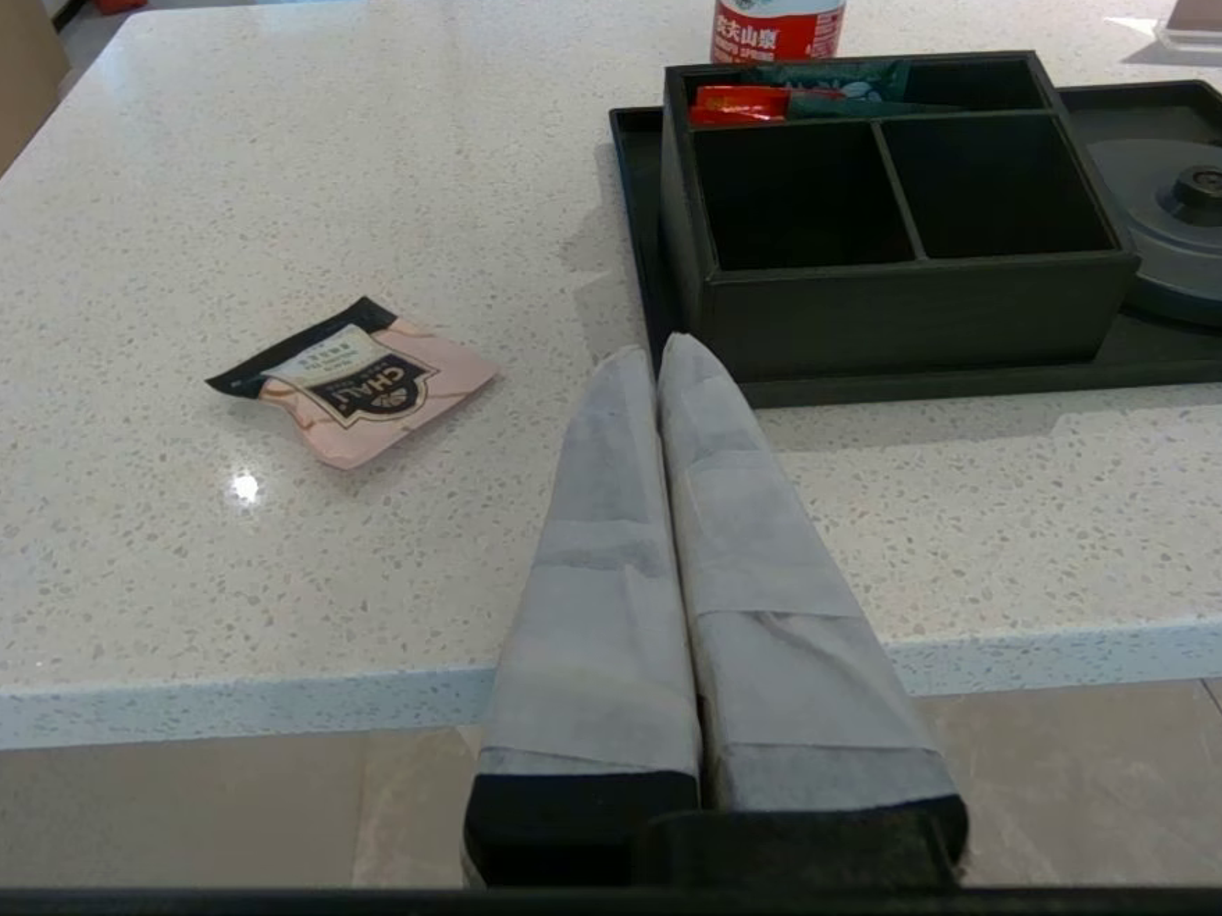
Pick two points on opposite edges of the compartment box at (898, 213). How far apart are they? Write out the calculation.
Real span: about 9.9 cm
Edges: (894, 117), (905, 368)
Span in the image = sqrt((905 - 894)^2 + (368 - 117)^2) = 251 px
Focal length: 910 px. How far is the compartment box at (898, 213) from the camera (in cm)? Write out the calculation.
Depth = focal length * real span / span in the image = 910 * 9.9 / 251 = 35.9 cm
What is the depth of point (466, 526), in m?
0.334
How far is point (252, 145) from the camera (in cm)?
53.3
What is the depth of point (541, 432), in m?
0.366
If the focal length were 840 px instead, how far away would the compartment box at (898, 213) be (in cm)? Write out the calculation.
Depth = focal length * real span / span in the image = 840 * 9.9 / 251 = 33.1 cm
